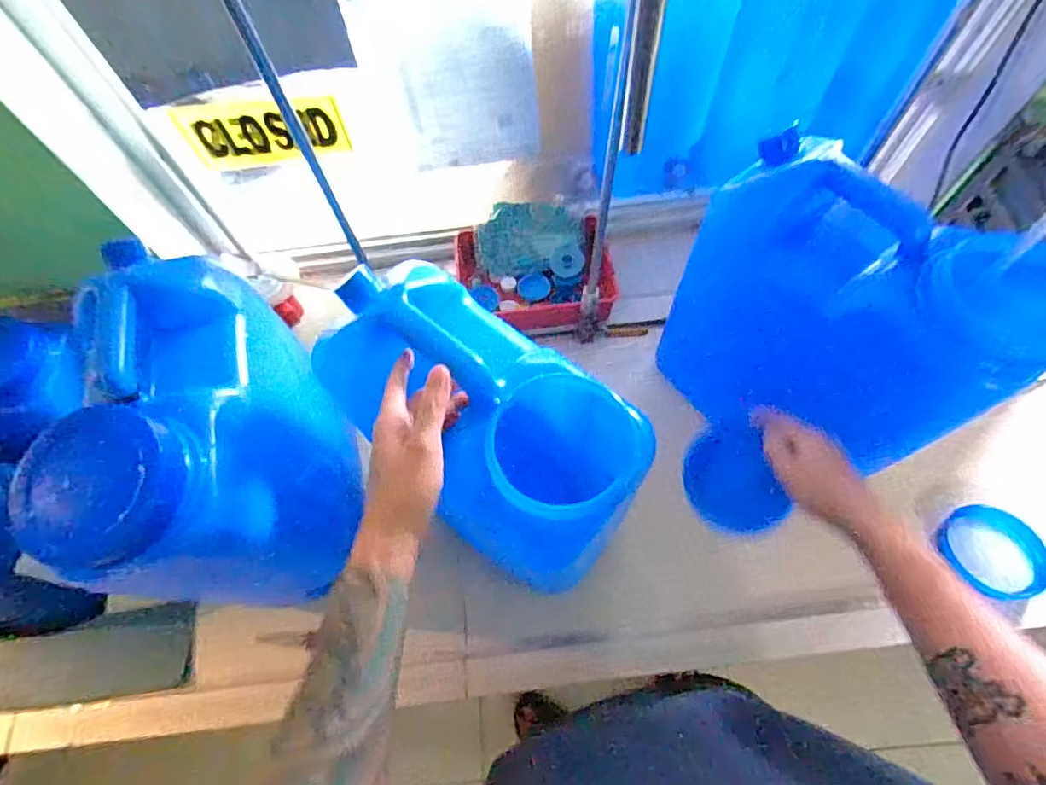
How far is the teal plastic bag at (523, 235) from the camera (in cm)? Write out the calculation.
Edge pixels: (475, 240), (584, 240)
Real size ≈ 19.1 cm
Size in pixels = 584 - 475 = 109 px
Focal length ≈ 530 px
Distance = focal length × real size / size in pixels = 530 × 19.1 / 109 = 92.9 cm
